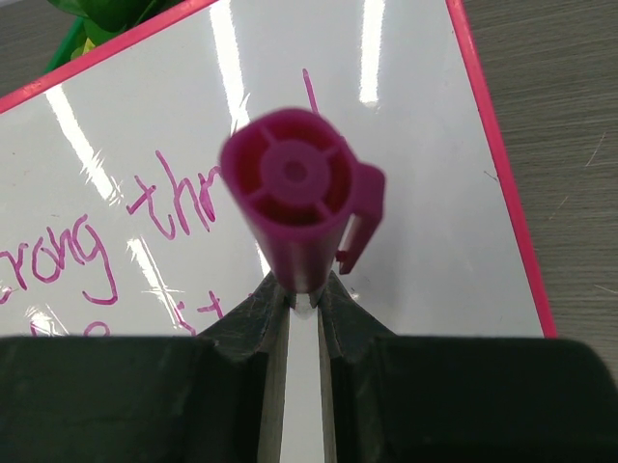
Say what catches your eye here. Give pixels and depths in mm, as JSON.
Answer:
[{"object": "magenta marker", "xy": [294, 193], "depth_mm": 60}]

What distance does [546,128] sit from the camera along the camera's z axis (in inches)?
10.57

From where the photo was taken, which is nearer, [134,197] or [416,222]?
[416,222]

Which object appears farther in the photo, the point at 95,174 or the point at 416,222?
the point at 95,174

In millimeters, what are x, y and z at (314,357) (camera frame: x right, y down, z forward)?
(2, 67, 200)

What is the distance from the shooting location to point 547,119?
0.270m

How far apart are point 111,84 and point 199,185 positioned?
0.067 meters

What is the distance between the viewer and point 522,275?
173mm

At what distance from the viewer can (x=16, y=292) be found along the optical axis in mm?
223

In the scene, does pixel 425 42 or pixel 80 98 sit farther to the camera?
pixel 80 98

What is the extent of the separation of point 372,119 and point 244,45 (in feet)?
0.223

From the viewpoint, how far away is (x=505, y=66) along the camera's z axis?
29.1cm

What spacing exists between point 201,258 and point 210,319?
0.113 ft

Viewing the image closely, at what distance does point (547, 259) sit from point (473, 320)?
102mm

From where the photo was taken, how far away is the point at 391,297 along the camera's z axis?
0.186m

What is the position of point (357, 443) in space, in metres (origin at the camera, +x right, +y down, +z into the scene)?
(0.007, 0.031, 0.055)

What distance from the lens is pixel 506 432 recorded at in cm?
2.9

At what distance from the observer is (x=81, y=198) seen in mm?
203
